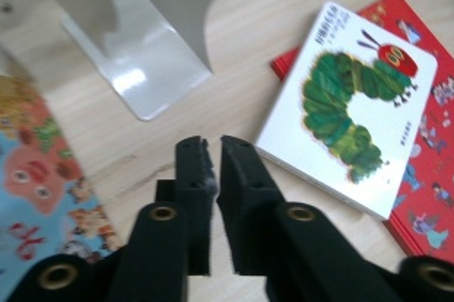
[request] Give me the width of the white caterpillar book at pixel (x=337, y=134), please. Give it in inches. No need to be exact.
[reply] 5 in.
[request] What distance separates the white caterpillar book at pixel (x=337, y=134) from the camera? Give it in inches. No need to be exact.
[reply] 11 in.
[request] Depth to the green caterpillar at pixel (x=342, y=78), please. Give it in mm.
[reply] 299 mm.
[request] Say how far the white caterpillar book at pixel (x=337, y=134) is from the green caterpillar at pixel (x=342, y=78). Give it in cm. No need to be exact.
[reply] 6 cm.
